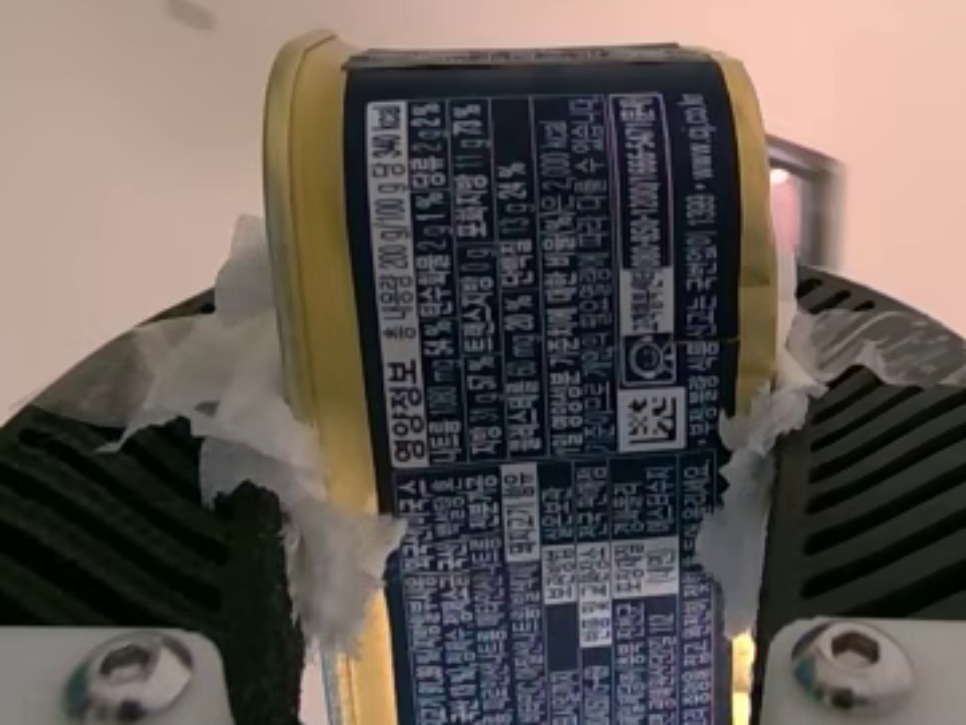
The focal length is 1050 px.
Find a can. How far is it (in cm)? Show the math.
Location: (521, 240)
Opposite edges: (321, 444), (760, 390)
Size in the image = sqrt((760 - 321)**2 + (444 - 390)**2) = 442 px
Real size ~ 4.4 cm
Depth = focal length * real size / size in the image = 1050 * 4.4 / 442 = 10.5 cm
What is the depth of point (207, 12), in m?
0.290
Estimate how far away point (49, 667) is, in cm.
6.7
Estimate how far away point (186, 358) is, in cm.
10.4
